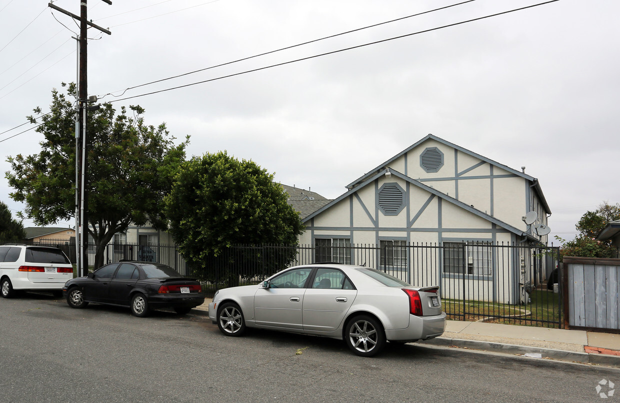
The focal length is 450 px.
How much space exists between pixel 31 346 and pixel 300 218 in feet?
38.1

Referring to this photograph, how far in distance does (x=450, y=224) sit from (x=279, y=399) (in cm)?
1291

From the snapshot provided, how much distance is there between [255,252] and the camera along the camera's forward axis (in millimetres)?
14445

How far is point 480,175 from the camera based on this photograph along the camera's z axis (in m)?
20.9

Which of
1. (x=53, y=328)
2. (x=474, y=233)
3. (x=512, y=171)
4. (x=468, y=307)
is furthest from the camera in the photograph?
(x=512, y=171)

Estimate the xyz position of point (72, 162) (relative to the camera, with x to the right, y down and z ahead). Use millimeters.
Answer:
(-9329, -1553, 17641)

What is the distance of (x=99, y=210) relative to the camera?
18.5 meters

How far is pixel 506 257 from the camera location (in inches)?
623

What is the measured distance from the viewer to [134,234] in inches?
997

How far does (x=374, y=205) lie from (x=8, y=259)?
12756 millimetres

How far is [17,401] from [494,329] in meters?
8.29

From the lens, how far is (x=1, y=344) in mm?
7484

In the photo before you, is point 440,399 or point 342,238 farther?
point 342,238

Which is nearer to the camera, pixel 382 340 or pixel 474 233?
pixel 382 340

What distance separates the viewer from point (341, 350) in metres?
7.64

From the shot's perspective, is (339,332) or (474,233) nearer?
(339,332)

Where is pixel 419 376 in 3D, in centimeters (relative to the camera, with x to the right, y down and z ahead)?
(150, 240, 616)

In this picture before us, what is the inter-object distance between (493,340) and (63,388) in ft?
22.8

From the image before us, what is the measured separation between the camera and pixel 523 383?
5934mm

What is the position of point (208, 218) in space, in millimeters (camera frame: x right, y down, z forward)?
(-3243, 558, 14297)

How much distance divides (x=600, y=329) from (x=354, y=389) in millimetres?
6374

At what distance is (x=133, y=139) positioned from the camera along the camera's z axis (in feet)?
62.1

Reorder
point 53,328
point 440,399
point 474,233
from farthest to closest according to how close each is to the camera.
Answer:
point 474,233, point 53,328, point 440,399
